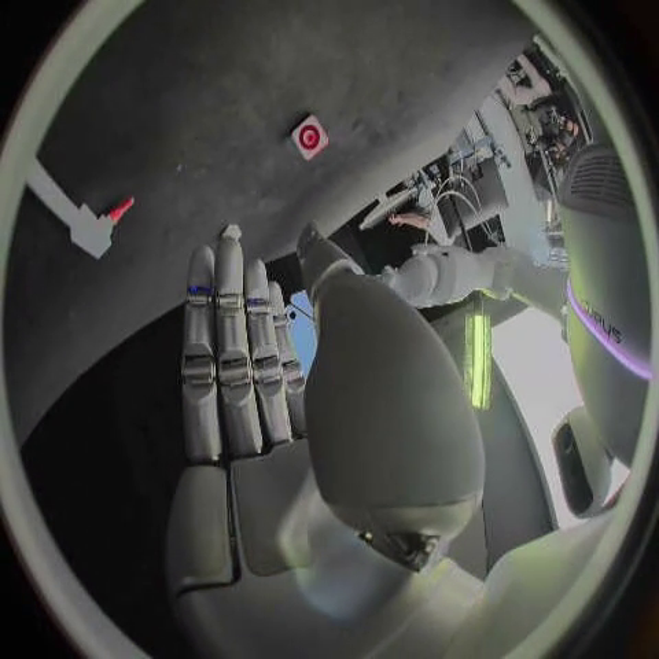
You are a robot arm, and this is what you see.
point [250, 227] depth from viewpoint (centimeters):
24
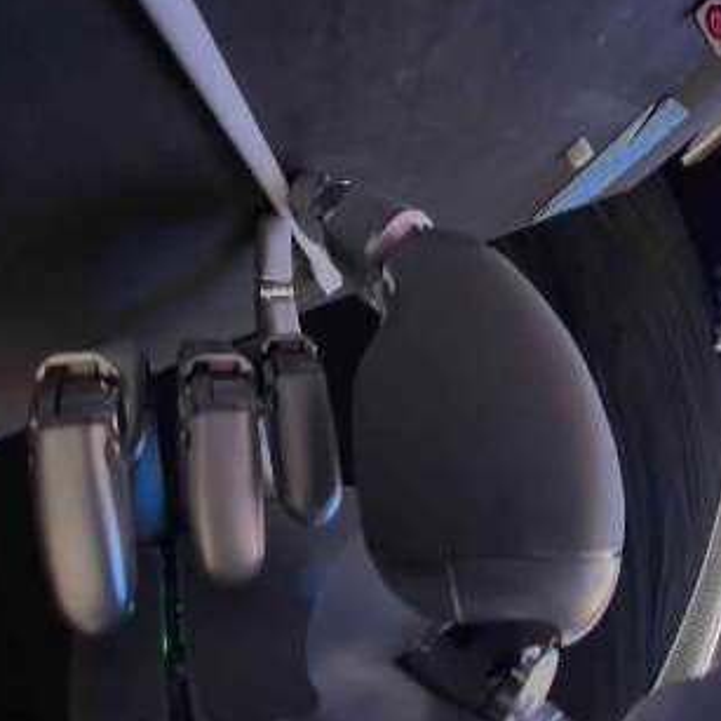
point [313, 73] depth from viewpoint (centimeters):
7
